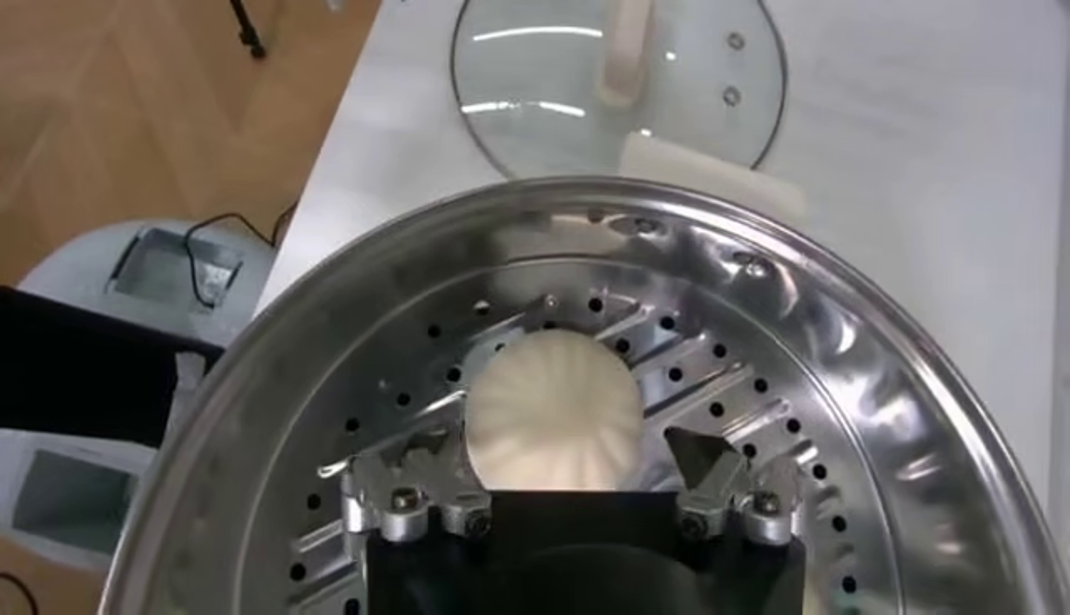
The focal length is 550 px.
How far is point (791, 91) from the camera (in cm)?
46.7
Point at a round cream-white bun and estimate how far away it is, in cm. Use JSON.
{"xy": [555, 398], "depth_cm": 20.8}
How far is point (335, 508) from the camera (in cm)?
23.9
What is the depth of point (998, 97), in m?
0.48
